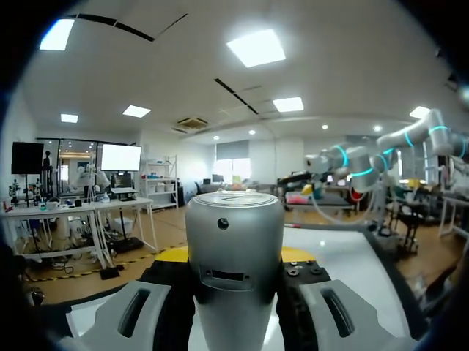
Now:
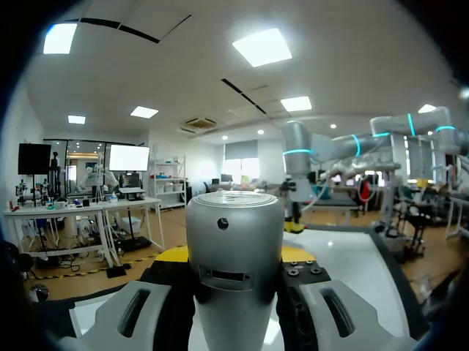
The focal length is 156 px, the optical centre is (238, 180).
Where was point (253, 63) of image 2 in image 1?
[247, 64]
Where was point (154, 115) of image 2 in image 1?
[147, 115]
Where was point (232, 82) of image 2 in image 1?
[225, 82]
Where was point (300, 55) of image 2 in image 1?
[294, 57]
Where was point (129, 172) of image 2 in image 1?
[121, 172]
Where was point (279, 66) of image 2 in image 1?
[273, 66]
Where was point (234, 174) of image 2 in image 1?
[225, 174]
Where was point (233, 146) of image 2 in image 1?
[224, 146]
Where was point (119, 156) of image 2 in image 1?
[110, 155]
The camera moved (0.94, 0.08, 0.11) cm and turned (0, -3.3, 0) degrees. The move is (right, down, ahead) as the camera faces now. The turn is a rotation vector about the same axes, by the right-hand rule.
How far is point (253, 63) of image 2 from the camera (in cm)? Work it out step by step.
In image 1: (247, 64)
Lens distortion: too large to triangulate
Depth by eye ≈ 168.2 cm
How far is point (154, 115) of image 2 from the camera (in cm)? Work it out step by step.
In image 1: (147, 115)
Lens distortion: too large to triangulate
Depth by eye ≈ 327.8 cm
